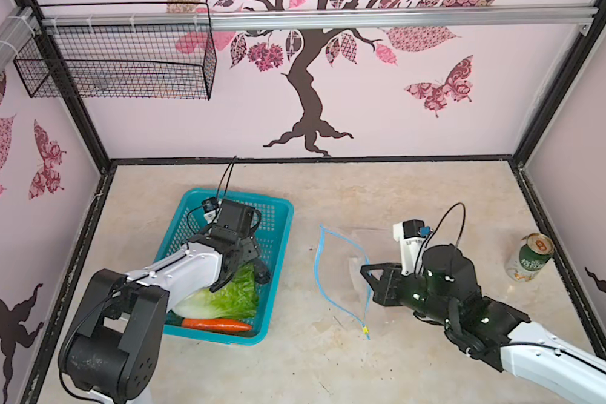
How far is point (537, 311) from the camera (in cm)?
95.7
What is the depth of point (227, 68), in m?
1.07
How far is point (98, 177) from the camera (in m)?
1.28
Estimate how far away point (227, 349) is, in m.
0.91
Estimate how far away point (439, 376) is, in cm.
87.2
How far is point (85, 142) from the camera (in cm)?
118.0
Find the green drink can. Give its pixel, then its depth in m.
(531, 253), 0.916 m
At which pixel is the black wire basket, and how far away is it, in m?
(106, 52), 0.965 m
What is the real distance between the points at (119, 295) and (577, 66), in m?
1.08
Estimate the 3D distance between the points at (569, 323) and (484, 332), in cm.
49.6
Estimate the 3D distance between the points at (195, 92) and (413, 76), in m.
0.54
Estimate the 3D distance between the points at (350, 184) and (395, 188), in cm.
11.8
